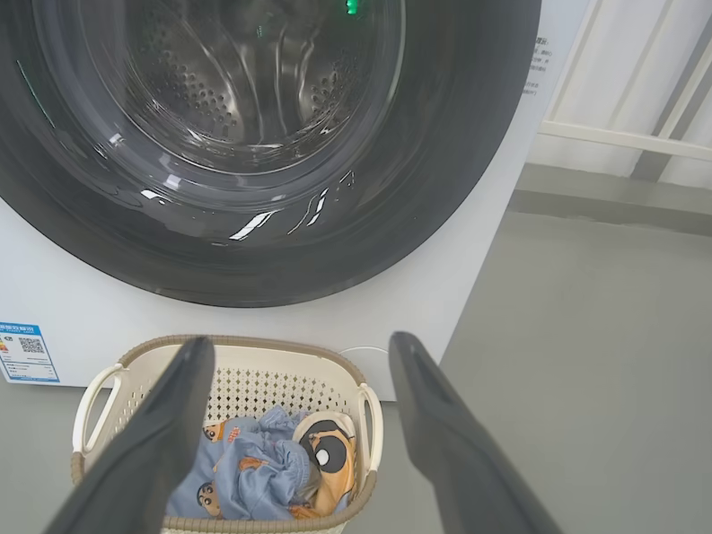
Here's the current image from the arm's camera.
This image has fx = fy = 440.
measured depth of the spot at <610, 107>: 1.283m
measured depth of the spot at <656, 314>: 0.977m
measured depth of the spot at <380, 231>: 0.410m
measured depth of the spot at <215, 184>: 0.430m
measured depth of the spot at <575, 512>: 0.557m
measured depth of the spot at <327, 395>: 0.533m
